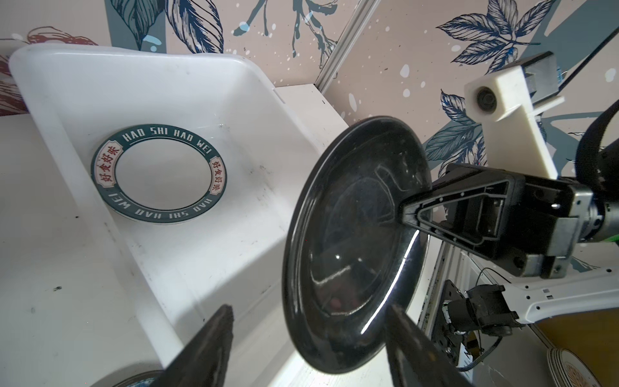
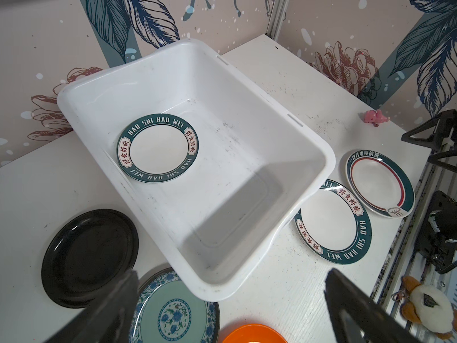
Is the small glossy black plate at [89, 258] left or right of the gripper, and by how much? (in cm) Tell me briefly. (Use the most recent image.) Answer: Estimate: 25.0 cm to the left.
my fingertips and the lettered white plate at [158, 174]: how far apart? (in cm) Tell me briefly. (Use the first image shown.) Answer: About 36.1 cm.
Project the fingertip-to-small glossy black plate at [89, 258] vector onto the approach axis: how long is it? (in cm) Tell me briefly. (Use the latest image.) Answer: 18.1 cm ahead.
